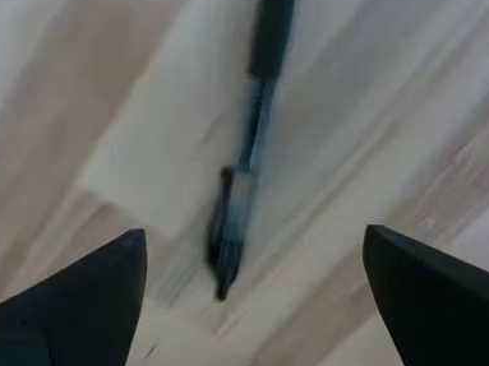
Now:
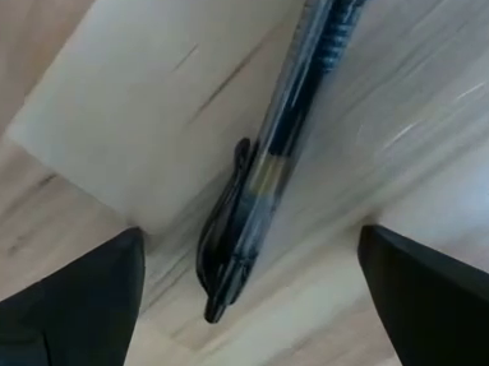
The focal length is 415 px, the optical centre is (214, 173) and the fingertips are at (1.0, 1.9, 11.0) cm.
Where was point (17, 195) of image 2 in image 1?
[82, 222]
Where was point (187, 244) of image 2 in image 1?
[196, 245]
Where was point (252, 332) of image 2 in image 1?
[252, 311]
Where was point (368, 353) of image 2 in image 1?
[347, 320]
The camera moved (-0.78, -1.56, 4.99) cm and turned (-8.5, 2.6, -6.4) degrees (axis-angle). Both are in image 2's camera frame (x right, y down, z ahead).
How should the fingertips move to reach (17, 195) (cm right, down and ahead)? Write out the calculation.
Match in image 1: (82, 222)
Lens distortion: small
Corrected for the turn = (82, 222) rotated by (8.5, -2.6, 6.4) degrees = (60, 144)
Disparity in y = 144 − 195 = -51 px
Pixels from centre = 144 − 173 = -29 px
Depth = (focal length × move down − pixels from centre × move ahead) ÷ disparity = (415 × (-1.56) − (-29) × 4.99) ÷ (-51) = (-647.4 − (-144.71)) ÷ (-51) = -502.69 ÷ (-51) = 9.9 cm
Right of the camera = (x − centre x) × depth ÷ focal length = (17 − 214) × 9.9 ÷ 415 = -4.7 cm
Down from the camera = (y − centre y) × depth ÷ focal length = (195 − 173) × 9.9 ÷ 415 = 0.5 cm
Offset = (right, down, depth) − fingertips = (-4.7, 0.5, 9.9) − (1.0, 1.9, 11.0) = (-5.7, -1.4, -1.1) cm
Would the fingertips close on that exact spot? no
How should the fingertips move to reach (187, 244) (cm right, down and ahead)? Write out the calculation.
Match in image 1: (196, 245)
Lens distortion: small
Corrected for the turn = (196, 245) rotated by (8.5, -2.6, 6.4) degrees = (173, 180)
Disparity in y = 180 − 244 = -64 px
Pixels from centre = 180 − 173 = 7 px
Depth = (focal length × move down − pixels from centre × move ahead) ÷ disparity = (415 × (-1.56) − 7 × 4.99) ÷ (-64) = (-647.4 − 34.93) ÷ (-64) = -682.33 ÷ (-64) = 10.7 cm
Right of the camera = (x − centre x) × depth ÷ focal length = (187 − 214) × 10.7 ÷ 415 = -0.7 cm
Down from the camera = (y − centre y) × depth ÷ focal length = (244 − 173) × 10.7 ÷ 415 = 1.8 cm
Offset = (right, down, depth) − fingertips = (-0.7, 1.8, 10.7) − (1.0, 1.9, 11.0) = (-1.7, -0.1, -0.3) cm
Would the fingertips close on that exact spot? yes
